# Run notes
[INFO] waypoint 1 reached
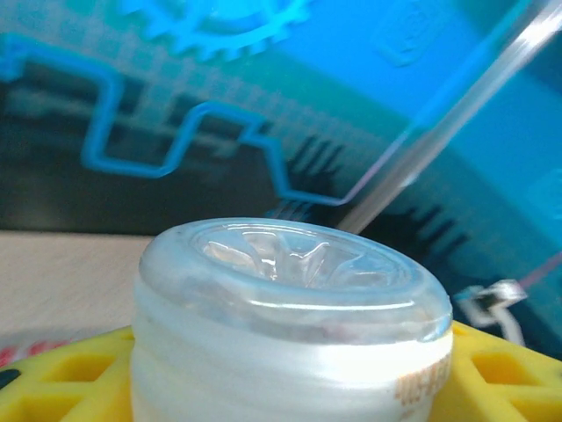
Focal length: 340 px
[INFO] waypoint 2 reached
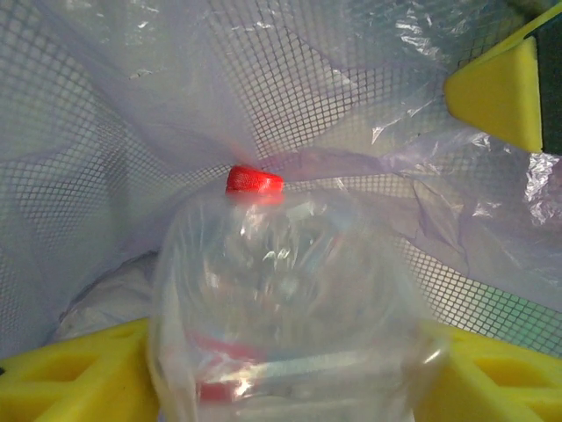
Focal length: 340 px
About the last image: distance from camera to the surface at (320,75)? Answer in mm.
Roughly 125 millimeters.
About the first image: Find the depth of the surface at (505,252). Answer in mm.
I'd say 680 millimeters.
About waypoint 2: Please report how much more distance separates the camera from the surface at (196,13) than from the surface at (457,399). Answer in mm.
Approximately 34 millimeters.
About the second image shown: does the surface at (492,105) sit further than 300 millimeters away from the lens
Nope.
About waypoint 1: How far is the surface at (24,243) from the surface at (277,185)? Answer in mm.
approx 438 millimeters
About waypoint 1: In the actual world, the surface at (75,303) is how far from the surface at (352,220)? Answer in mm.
Around 670 millimeters, point to point.
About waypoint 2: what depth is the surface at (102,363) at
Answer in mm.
Roughly 66 millimeters.
